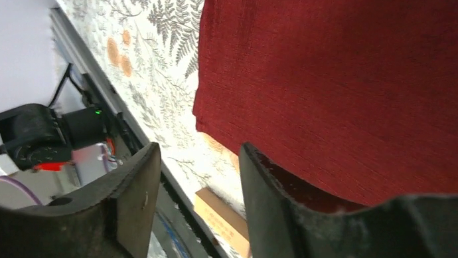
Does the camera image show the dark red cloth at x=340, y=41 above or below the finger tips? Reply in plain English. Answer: In the camera image, the dark red cloth at x=340, y=41 is above the finger tips.
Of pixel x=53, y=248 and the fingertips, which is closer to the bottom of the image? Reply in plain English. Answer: Pixel x=53, y=248 is nearer the bottom of the image than the fingertips.
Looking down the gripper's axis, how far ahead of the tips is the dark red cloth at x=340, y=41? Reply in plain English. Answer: Along the gripper's pointing direction, the dark red cloth lies ahead of the fingertips by 3.9 cm.
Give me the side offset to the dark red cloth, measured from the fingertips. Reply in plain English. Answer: The lateral shift required before the jaws line up with the dark red cloth is 7.2 cm to the right.
